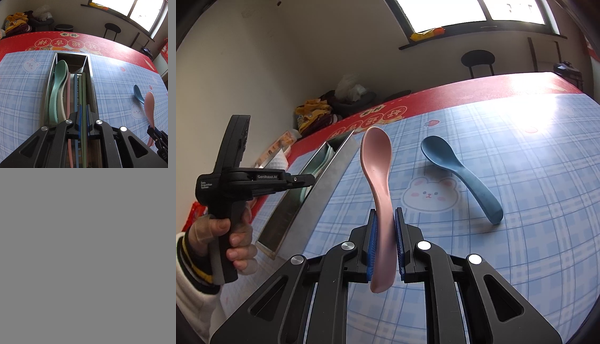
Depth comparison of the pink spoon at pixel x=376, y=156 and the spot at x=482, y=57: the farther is the spot at x=482, y=57.
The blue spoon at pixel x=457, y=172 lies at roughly 15.7 cm from the camera.
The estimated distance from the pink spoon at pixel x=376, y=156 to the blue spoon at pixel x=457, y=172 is 8.4 cm.
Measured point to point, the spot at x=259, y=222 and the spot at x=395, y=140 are 40.7 cm apart.
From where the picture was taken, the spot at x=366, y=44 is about 92.4 cm away.
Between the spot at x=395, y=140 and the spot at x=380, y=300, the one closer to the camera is the spot at x=380, y=300.
